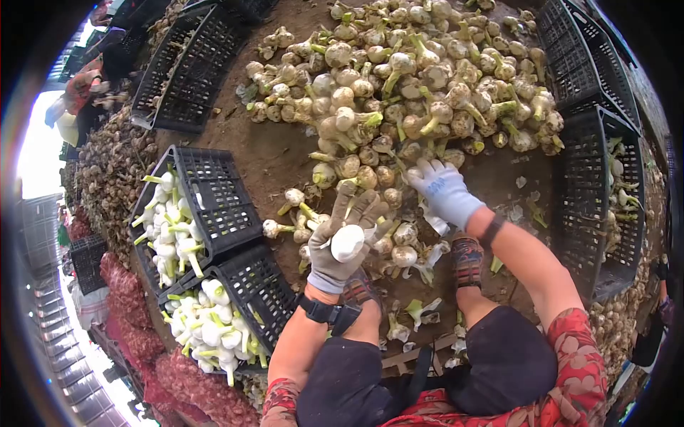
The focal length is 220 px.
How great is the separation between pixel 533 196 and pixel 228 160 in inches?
34.51

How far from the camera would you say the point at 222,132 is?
576 millimetres

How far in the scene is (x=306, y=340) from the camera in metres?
0.32

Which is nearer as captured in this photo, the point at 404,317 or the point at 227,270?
the point at 227,270

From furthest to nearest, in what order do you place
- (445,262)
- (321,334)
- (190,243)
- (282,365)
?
1. (445,262)
2. (190,243)
3. (321,334)
4. (282,365)

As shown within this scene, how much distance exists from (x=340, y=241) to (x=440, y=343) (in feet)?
1.64

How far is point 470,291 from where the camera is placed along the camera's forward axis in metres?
0.43

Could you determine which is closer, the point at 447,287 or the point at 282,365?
the point at 282,365

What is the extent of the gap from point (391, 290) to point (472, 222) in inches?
12.31

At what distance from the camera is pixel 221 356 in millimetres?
423

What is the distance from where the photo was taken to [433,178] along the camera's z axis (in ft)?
1.25

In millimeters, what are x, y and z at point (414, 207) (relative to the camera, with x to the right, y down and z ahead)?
(153, -47, 511)

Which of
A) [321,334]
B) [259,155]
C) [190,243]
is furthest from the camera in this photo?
[259,155]

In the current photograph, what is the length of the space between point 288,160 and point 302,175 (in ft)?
0.20

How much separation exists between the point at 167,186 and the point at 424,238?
65.1 centimetres

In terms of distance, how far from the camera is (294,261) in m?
0.61

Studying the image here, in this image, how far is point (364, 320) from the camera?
438mm

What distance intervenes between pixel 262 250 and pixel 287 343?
32.5 cm

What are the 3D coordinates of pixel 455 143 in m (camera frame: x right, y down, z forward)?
(0.248, -0.197, 0.447)

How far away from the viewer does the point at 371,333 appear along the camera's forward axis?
41.1cm

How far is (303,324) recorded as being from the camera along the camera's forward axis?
32.6 cm

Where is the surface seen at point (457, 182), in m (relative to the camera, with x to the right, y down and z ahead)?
(0.198, -0.082, 0.366)

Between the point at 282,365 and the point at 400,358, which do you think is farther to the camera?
the point at 400,358
